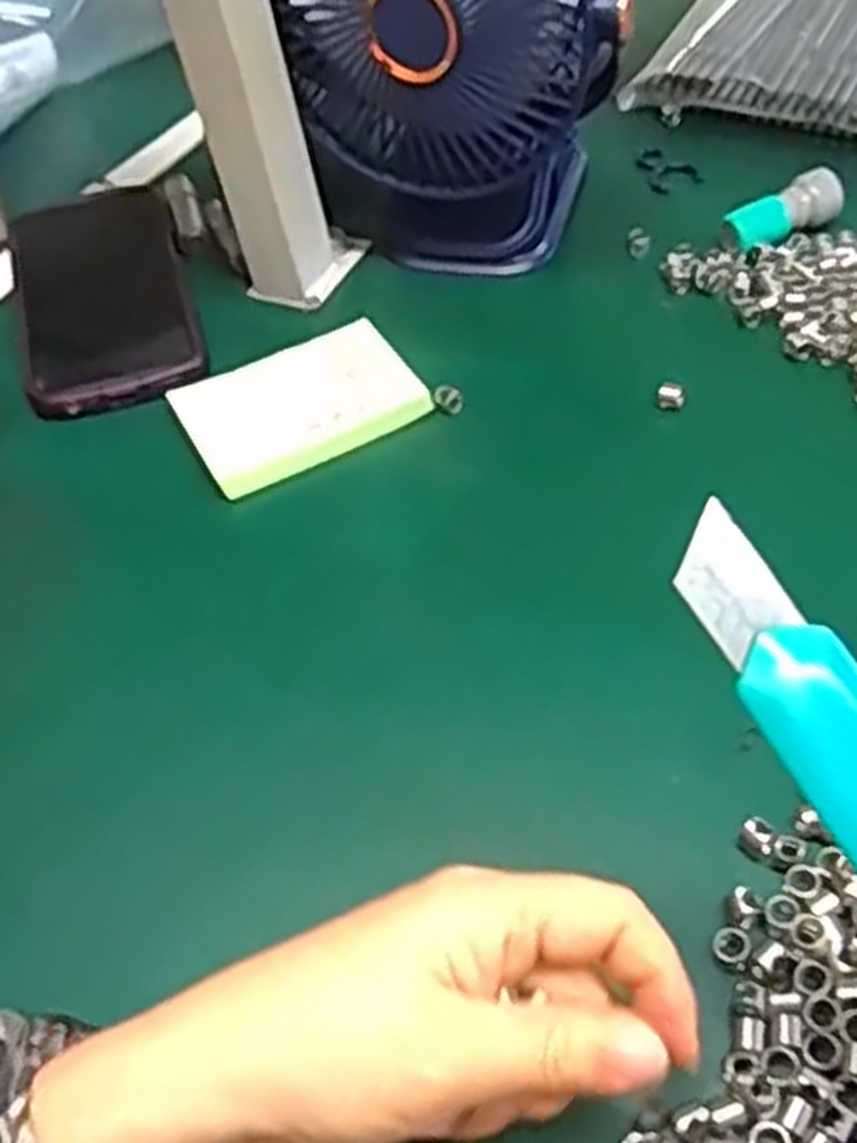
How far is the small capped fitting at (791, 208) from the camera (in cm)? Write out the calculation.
Edges: (733, 241), (842, 182)
Real size: about 6.0 cm
Size in the image = sqrt((842 - 733)^2 + (241 - 182)^2) = 124 px
Focal length: about 1130 px
Depth = focal length * real size / size in the image = 1130 * 6.0 / 124 = 54.7 cm
